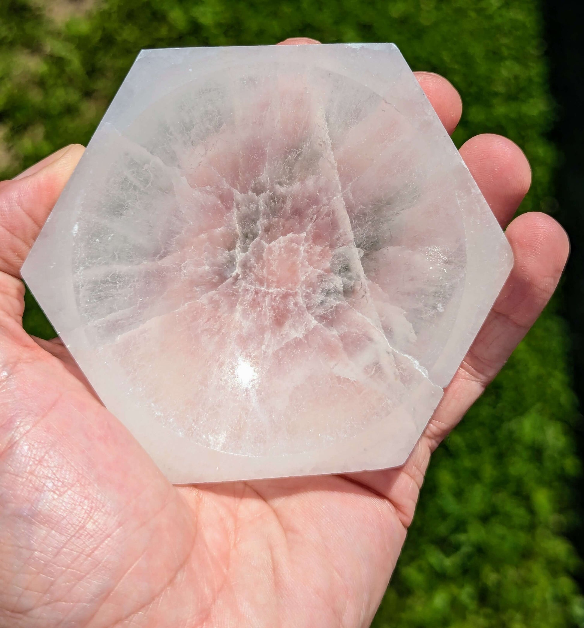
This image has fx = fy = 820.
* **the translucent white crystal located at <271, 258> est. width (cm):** 9
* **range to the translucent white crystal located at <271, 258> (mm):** 178
